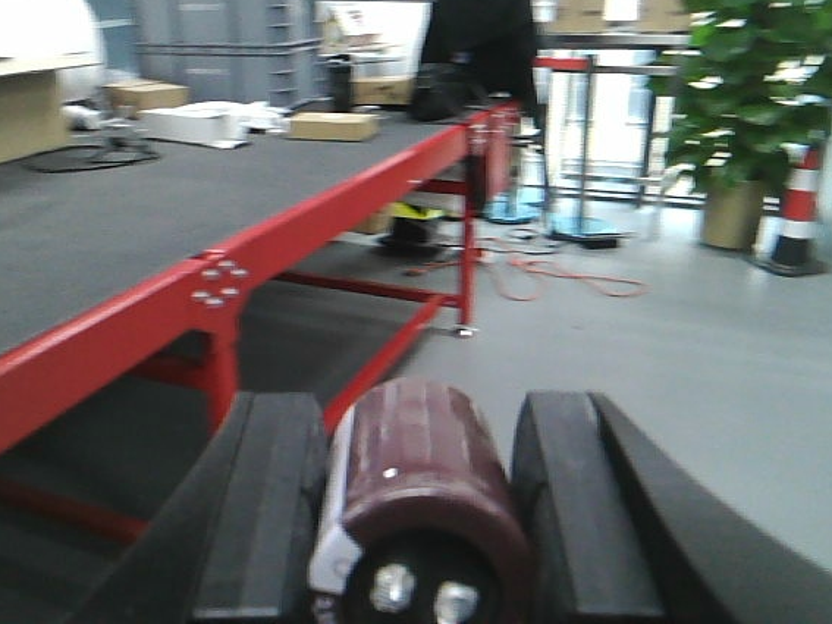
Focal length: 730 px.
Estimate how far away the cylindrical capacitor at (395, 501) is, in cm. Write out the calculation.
Actual size ≈ 2.4 cm
Endpoints: (325, 501), (512, 501)
Apparent size = 512 - 325 = 187 px
Depth = focal length · actual size / apparent size = 730 · 2.4 / 187 = 9.4 cm
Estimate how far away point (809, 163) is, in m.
2.845
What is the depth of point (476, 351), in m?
2.406
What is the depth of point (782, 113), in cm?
282.1
